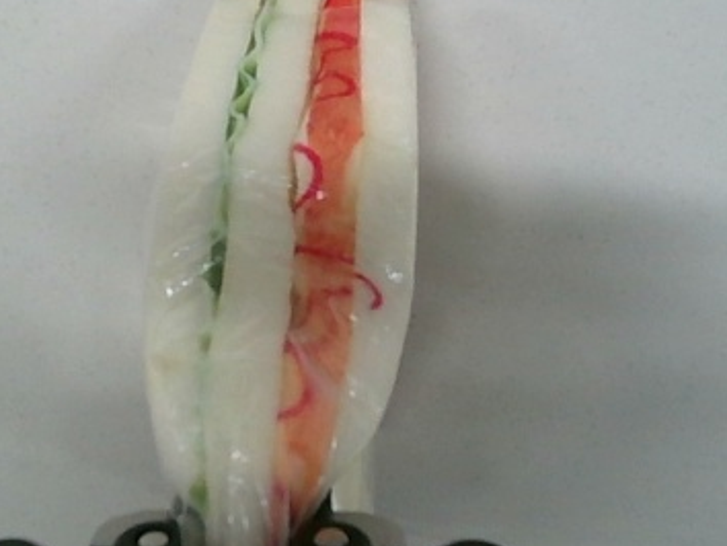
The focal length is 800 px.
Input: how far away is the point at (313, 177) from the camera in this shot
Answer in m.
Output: ~0.151 m
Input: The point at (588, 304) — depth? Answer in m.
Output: ~0.231 m
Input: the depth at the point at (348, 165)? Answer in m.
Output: ~0.153 m
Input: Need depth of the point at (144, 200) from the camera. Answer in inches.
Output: ~8.7 in
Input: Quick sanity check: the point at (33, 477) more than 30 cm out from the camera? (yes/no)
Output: no
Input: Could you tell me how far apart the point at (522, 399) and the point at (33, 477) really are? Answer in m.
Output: ~0.152 m
